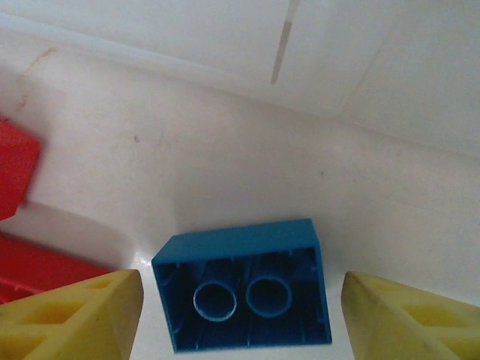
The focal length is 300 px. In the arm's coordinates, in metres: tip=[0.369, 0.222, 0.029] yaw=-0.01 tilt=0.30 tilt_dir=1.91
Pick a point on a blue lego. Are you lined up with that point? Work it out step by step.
Blue lego: pixel (244, 286)
Spot straight below the gripper: (242, 285)
Error right in the image ≈ 0.000 m
Error up in the image ≈ 0.001 m
Image right, in the arm's axes = (cos(yaw), sin(yaw)) = (cos(-0.01), sin(-0.01)) = (1.000, -0.010)
Image up, in the arm's axes = (-sin(yaw), cos(yaw)) = (0.010, 1.000)
Move = error right × image right + error up × image up = 0.000 × (1.000, -0.010) + 0.001 × (0.010, 1.000) = (0.000, 0.001) m
Goal = tip + move = (0.369, 0.222) + (0.000, 0.001) = (0.369, 0.223) m
Length of the move = √(0.000² + 0.001²) = 0.001 m
Lined up (within 0.02 m)? 0.001 < 0.02, so yes
